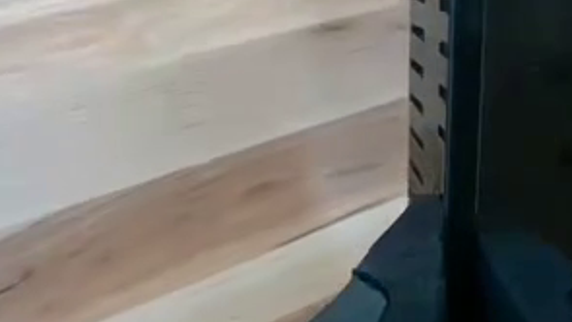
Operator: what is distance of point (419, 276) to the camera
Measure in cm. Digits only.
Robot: 7.3
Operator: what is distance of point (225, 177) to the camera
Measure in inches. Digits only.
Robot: 10.7
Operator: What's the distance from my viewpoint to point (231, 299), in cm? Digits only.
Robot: 26.8
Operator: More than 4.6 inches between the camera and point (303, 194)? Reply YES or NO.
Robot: YES
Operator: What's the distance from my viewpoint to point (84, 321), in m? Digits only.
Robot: 0.252
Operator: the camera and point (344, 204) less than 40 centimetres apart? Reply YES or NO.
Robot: YES
